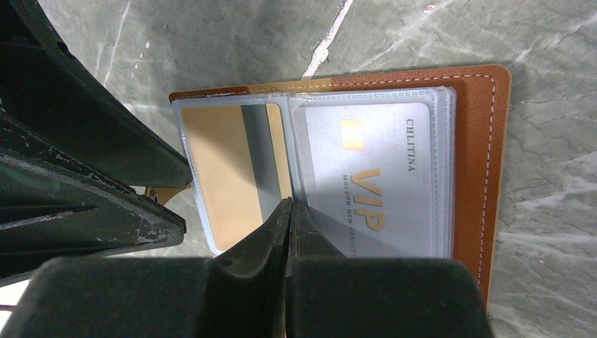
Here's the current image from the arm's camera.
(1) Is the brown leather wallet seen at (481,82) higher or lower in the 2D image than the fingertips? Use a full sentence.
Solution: In the 2D image, the brown leather wallet seen at (481,82) appears higher than the fingertips.
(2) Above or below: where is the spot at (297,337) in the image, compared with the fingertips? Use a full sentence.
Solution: The spot at (297,337) appears below the fingertips in the image.
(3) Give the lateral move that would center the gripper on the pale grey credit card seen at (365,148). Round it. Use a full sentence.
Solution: To be in line with the pale grey credit card seen at (365,148), the fingertips should slide 1in right.
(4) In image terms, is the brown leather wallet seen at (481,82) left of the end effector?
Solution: no
